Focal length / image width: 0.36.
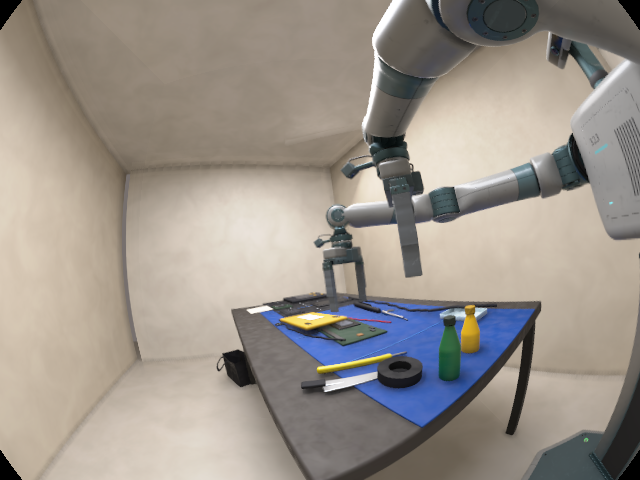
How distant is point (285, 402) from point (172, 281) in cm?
268.6

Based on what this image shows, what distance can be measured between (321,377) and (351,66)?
2.051m

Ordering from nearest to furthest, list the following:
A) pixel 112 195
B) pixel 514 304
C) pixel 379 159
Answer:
1. pixel 379 159
2. pixel 514 304
3. pixel 112 195

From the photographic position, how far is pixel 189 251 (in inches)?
102.28

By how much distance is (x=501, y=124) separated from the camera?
1.184 m

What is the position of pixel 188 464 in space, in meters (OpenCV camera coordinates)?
(-0.718, 1.226, 0.673)

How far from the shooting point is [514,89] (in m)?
0.991

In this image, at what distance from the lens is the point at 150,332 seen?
2201mm

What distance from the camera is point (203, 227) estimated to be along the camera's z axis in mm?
2717

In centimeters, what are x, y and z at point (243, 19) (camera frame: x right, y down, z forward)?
(-48.3, -139.2, 92.0)

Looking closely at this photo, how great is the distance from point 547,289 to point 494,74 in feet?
5.365

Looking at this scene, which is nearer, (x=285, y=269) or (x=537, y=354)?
(x=537, y=354)

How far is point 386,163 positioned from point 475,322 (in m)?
0.486

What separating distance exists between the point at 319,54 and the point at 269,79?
18.50 inches

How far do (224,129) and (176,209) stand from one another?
1.239 m

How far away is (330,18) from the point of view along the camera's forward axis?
101.3 cm

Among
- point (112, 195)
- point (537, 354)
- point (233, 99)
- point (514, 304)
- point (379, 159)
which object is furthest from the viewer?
point (112, 195)

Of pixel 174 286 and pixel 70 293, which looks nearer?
pixel 70 293

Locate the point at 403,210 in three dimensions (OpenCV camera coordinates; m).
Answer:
(0.116, -0.041, 0.303)

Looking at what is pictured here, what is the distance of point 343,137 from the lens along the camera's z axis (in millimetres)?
2714

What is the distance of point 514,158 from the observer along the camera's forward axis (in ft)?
3.787

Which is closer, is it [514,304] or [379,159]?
[379,159]

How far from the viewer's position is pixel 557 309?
896 millimetres
